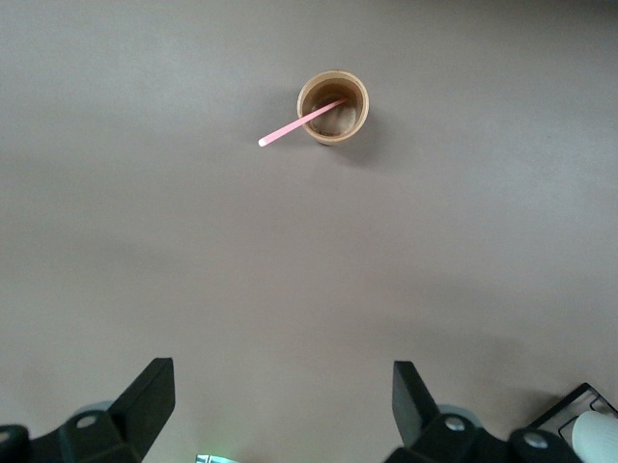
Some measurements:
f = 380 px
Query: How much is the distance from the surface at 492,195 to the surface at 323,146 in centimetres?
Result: 26.5cm.
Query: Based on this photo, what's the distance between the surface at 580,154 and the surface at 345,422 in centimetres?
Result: 56.7cm.
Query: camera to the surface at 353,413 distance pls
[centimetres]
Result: 64.0cm.
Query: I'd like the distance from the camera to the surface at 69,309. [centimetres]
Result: 62.6cm.
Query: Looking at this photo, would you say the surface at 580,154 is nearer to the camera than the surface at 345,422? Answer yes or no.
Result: Yes.
